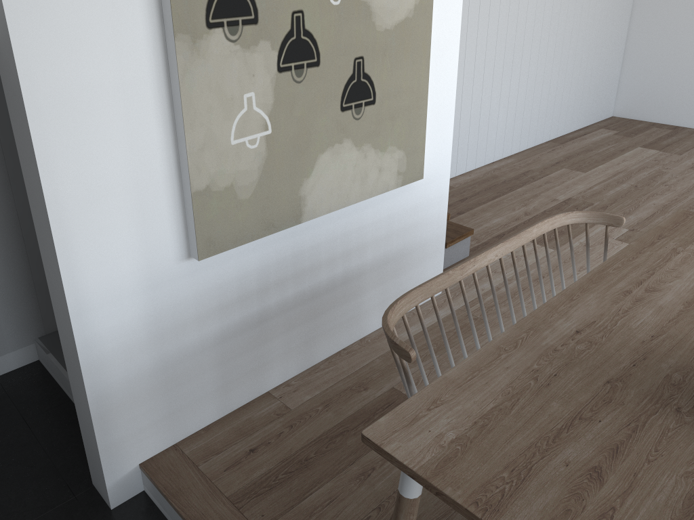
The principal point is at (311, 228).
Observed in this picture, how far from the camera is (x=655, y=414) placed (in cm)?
147

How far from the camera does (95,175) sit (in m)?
1.90

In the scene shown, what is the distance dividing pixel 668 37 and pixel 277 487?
22.3ft

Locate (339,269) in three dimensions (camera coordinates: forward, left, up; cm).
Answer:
(283, -13, -20)

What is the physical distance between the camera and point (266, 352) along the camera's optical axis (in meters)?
2.66

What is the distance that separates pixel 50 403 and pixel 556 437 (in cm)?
241

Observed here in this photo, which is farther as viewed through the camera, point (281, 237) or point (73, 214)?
point (281, 237)

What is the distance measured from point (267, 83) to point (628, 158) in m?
4.85

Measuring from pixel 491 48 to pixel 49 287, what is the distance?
4.40 metres

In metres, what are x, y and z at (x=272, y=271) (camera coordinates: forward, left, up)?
(2.54, 0.17, -0.18)

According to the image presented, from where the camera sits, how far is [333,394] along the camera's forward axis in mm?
2709

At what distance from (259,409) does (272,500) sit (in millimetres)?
498

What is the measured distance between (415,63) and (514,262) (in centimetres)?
100

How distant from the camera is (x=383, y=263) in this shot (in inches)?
120

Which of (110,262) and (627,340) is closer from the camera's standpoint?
(627,340)

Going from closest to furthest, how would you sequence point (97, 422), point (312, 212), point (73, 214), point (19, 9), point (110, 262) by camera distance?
point (19, 9), point (73, 214), point (110, 262), point (97, 422), point (312, 212)

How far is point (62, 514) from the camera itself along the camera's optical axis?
2.31 metres

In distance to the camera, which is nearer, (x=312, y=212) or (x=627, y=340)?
(x=627, y=340)

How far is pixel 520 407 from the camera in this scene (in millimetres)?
1502

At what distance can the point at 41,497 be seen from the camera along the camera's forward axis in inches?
94.1

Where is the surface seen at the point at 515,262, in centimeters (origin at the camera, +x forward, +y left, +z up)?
(230, -78, -13)

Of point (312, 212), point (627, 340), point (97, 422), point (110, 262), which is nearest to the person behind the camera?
point (627, 340)

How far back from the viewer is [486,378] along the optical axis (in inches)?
63.4
